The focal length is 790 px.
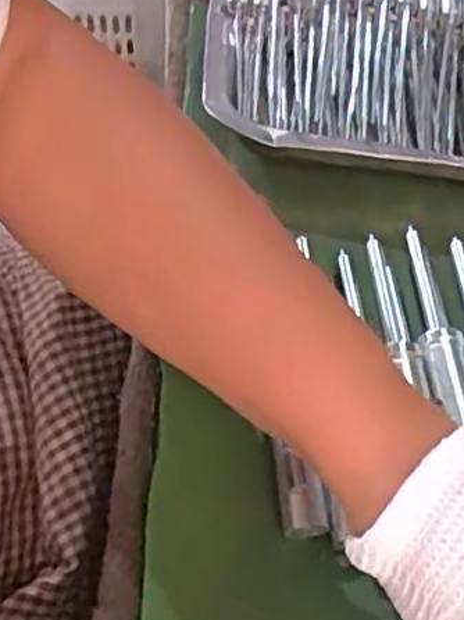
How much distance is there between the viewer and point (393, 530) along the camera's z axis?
8.29 inches

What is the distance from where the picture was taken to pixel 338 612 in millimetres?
301

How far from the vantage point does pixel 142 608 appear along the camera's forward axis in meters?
0.298

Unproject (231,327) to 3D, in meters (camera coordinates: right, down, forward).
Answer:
(0.000, 0.005, 0.251)

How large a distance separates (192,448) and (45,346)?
0.596ft

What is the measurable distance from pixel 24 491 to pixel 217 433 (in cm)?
19.1

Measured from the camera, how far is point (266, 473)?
323mm

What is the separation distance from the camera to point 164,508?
31.6 centimetres

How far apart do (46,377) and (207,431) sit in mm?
173

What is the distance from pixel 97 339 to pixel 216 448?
0.196 meters

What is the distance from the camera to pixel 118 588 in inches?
12.04

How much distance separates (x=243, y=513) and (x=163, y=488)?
34mm

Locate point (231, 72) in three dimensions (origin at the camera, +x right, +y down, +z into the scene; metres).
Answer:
(-0.001, -0.133, 0.438)

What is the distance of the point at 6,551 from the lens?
0.462m

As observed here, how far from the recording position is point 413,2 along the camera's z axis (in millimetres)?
434

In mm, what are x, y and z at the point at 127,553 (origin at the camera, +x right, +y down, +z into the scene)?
(-41, 95, 314)

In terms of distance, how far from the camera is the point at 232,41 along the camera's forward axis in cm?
45.5
